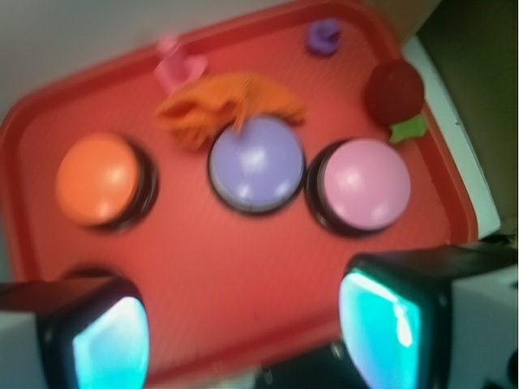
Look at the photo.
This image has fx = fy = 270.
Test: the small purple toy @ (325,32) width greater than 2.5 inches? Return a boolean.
false

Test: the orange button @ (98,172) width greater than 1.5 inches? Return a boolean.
true

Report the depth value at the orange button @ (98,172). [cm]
21.6

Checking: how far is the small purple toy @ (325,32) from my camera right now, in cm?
24.3

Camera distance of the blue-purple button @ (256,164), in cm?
21.2

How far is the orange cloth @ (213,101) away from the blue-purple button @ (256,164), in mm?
57

